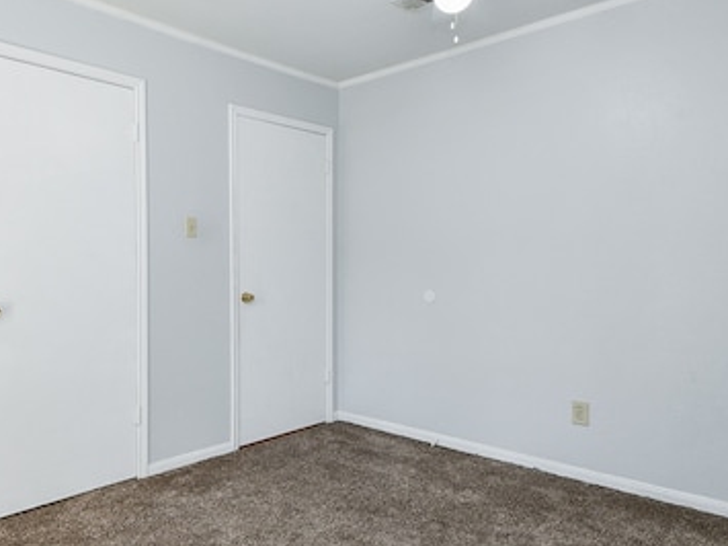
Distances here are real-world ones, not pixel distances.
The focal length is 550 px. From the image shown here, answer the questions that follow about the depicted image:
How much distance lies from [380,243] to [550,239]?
1.11 metres

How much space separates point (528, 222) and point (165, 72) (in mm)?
2181

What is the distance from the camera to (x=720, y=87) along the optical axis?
8.89 ft

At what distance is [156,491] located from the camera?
2.66m

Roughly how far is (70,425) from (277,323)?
1.43m

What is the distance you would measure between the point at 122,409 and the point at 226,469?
0.68 m

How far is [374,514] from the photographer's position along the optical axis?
258cm

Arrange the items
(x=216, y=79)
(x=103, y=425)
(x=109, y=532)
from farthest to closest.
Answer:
1. (x=216, y=79)
2. (x=103, y=425)
3. (x=109, y=532)

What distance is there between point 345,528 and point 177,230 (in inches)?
68.9

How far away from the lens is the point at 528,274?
10.6 feet

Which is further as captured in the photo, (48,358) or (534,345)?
(534,345)

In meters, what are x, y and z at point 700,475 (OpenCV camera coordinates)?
(1.52, 0.93, 2.80)

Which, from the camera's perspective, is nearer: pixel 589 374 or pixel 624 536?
pixel 624 536

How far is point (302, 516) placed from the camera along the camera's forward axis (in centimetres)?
251

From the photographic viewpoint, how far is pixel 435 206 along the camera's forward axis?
141 inches

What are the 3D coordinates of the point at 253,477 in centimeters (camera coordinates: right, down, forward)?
(-61, 110, 292)

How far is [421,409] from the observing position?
3.64 meters

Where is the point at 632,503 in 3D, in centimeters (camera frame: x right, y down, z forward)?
(124, 109, 282)

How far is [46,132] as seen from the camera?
2.42 meters

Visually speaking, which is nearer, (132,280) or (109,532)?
(109,532)

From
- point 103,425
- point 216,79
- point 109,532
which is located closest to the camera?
point 109,532

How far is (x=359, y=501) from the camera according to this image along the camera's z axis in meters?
2.70

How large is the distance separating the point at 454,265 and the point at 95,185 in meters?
2.12
